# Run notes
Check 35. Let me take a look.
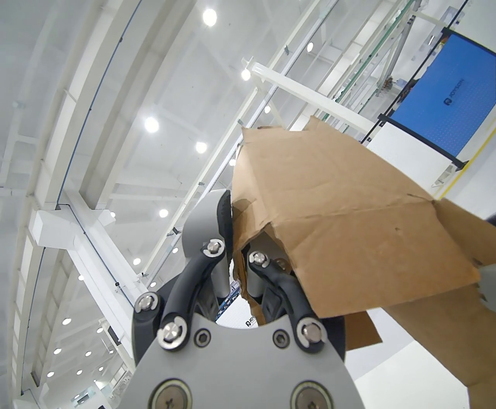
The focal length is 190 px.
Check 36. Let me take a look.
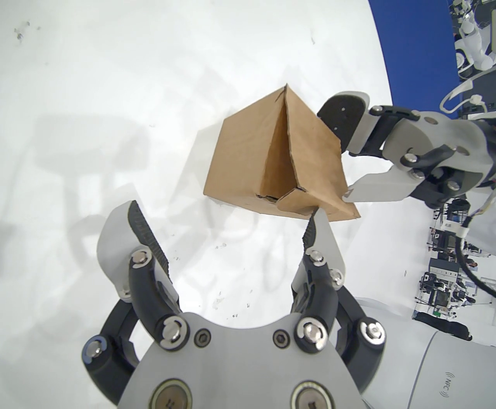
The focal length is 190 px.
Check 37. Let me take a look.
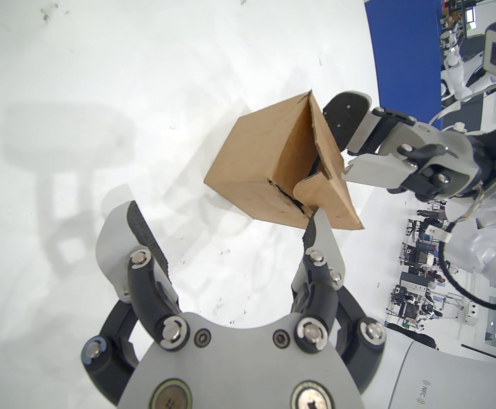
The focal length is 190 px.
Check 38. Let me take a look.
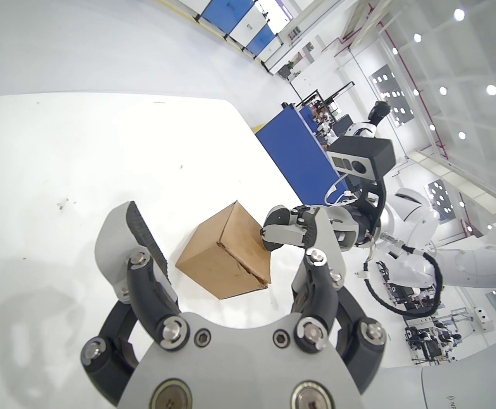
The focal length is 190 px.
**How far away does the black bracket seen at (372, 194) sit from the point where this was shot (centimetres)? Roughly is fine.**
24 cm

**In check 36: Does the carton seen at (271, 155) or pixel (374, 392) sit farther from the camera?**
pixel (374, 392)

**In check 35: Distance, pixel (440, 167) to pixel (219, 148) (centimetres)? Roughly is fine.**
407 cm

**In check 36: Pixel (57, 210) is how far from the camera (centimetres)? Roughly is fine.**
12 cm

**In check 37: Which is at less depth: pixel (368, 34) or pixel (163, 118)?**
pixel (163, 118)

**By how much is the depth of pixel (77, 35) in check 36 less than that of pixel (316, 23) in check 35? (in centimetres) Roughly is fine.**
339 cm

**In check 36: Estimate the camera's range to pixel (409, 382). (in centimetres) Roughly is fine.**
27 cm

